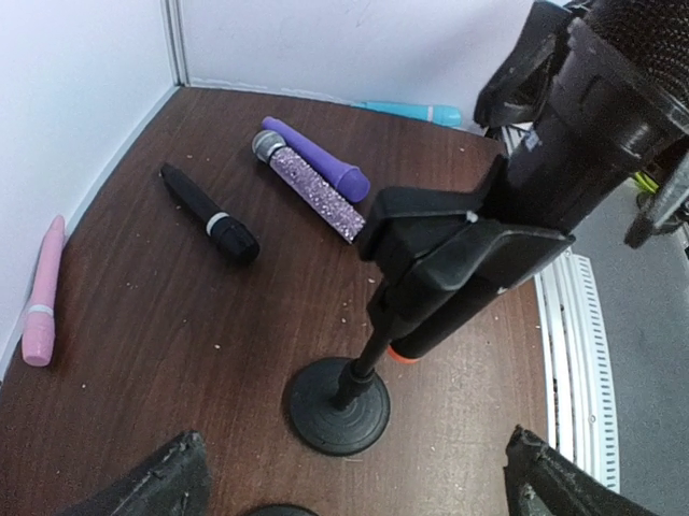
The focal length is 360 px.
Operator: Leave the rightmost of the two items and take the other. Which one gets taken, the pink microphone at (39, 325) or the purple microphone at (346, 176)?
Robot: the pink microphone
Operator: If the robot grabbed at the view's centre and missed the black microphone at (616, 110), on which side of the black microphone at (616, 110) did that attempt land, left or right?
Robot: left
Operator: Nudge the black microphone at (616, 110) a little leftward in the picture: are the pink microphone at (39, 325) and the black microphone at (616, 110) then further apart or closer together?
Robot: closer together
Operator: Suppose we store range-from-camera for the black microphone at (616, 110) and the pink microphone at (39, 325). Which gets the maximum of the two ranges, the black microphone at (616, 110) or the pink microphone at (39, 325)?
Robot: the pink microphone
